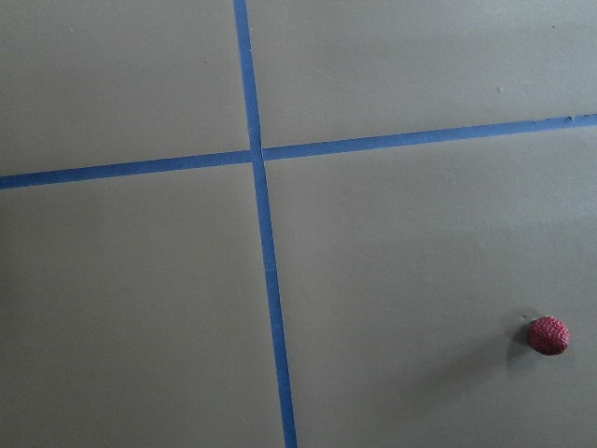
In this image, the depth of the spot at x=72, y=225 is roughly 13.3 in.
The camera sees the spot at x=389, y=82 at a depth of 13.9 in.
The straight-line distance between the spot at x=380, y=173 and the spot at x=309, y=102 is 3.2 in.
